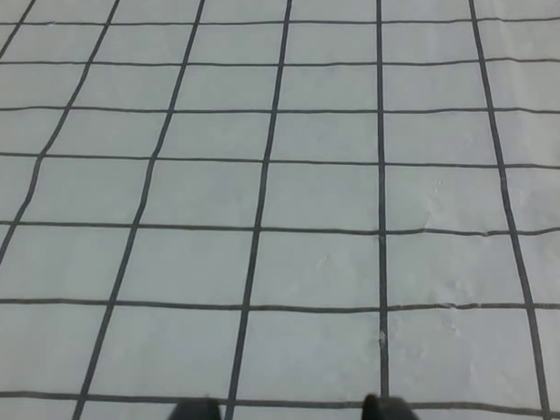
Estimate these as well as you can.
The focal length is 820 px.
How far away from the viewer does the spot at pixel (515, 103) sit?
39.3 centimetres
How far away from the viewer does the spot at pixel (275, 218) sit?
34.3 centimetres
How far away from the viewer does the spot at pixel (188, 185) sit?
36.2 centimetres
How far away from the viewer does the spot at pixel (422, 161) sit?
36.5 centimetres
